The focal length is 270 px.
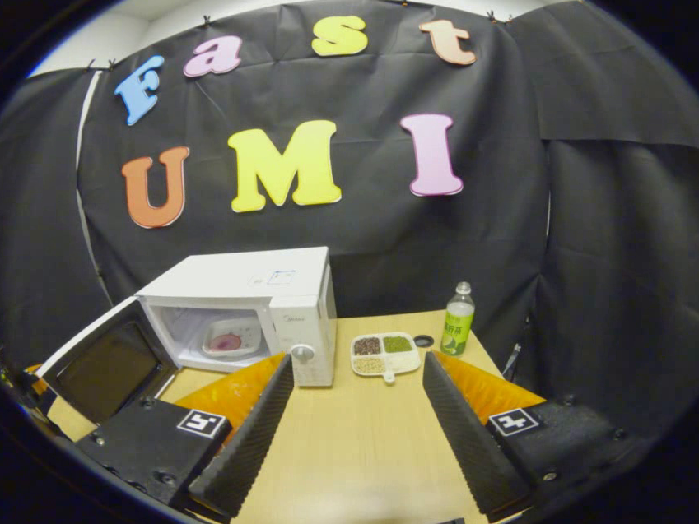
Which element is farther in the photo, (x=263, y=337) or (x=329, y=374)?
(x=263, y=337)

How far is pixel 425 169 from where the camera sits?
743 mm

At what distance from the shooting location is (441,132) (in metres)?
0.699

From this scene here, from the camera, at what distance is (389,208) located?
2.589ft

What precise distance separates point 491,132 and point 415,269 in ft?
1.960

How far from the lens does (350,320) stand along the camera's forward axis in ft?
2.570

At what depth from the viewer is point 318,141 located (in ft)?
2.429

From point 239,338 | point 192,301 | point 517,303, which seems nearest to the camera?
point 192,301

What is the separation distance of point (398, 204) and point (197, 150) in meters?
0.702

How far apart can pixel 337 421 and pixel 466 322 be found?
0.346 meters

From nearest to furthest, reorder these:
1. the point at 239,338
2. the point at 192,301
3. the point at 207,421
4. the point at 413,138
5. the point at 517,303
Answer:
the point at 207,421 < the point at 192,301 < the point at 239,338 < the point at 413,138 < the point at 517,303

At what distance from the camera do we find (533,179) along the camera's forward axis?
70.9 centimetres

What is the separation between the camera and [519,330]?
36.22 inches

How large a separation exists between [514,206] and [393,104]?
0.560 metres

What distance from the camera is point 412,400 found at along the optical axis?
45.3 centimetres

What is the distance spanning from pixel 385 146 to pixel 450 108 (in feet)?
0.905

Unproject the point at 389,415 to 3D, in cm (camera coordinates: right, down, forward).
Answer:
(7.5, 33.3, 42.0)

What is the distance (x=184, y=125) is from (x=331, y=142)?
52.9 centimetres

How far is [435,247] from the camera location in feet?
2.702

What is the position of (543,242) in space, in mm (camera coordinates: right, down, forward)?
(723, -78, 780)

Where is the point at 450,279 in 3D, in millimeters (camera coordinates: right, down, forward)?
(349, 69, 858)

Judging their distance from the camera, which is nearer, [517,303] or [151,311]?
[151,311]

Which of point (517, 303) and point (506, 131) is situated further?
point (517, 303)
